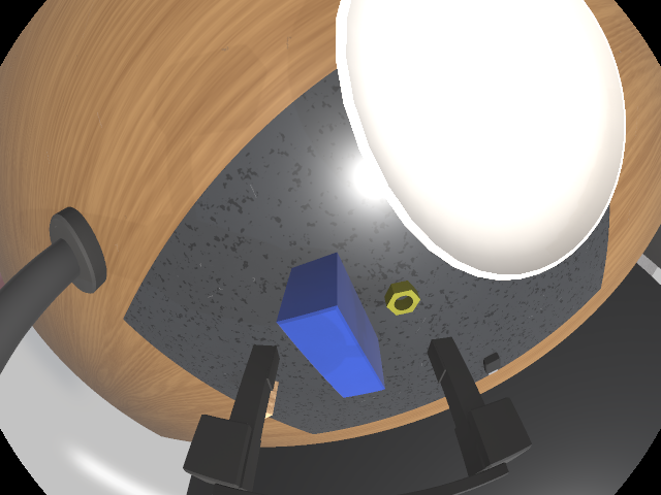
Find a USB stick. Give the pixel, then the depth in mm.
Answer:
(492, 363), 183 mm

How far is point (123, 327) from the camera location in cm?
19.5

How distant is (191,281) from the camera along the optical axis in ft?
0.492

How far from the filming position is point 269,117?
0.328ft

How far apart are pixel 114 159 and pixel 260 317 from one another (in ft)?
0.528

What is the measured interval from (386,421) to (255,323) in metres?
0.262

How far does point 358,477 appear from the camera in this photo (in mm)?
392

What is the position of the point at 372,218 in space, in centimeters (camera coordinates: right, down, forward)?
(2.2, -1.6, 12.4)

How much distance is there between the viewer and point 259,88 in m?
0.093

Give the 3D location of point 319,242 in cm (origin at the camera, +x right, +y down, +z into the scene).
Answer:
(-0.6, -0.3, 13.2)

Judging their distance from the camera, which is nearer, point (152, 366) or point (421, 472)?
point (152, 366)

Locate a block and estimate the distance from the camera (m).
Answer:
[332, 326], 0.099 m

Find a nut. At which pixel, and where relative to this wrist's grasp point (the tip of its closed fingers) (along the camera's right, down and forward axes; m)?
[402, 303], offset (0.034, -0.020, 0.029)

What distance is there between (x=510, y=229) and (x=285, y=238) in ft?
0.415

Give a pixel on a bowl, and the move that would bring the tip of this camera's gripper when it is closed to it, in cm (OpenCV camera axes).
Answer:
(485,124), offset (6.7, -12.2, -2.8)

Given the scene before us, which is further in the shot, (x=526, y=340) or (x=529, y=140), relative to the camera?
(x=526, y=340)

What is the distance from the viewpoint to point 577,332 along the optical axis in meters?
0.295

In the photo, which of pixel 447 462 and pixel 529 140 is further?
pixel 447 462

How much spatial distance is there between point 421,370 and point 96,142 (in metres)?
0.343

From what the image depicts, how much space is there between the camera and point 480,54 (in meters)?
0.073

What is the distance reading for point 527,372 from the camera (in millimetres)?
343
